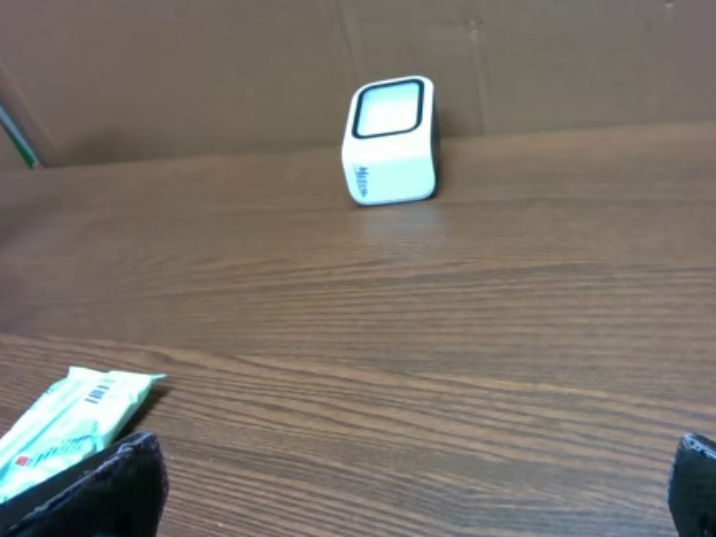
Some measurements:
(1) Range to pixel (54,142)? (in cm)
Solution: approx. 95.8 cm
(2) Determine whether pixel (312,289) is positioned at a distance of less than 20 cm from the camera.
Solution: nope
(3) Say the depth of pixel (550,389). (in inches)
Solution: approx. 11.7 in
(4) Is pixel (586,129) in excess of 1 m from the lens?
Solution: nope
